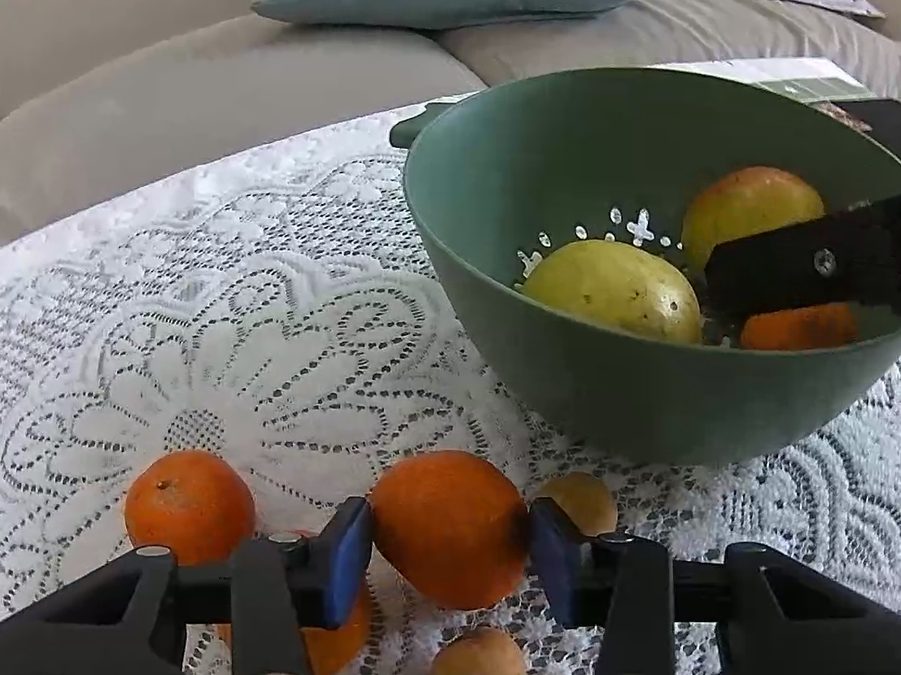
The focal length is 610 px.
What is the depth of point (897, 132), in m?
0.361
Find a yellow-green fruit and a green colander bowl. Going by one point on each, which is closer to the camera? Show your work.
Yellow-green fruit: pixel (609, 282), depth ≈ 17.5 cm
Green colander bowl: pixel (518, 169), depth ≈ 25.6 cm
Depths: 17.5 < 25.6
Answer: yellow-green fruit
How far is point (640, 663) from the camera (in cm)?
6.6
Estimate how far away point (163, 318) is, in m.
0.287
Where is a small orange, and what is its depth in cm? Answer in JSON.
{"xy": [189, 502], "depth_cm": 16.6}
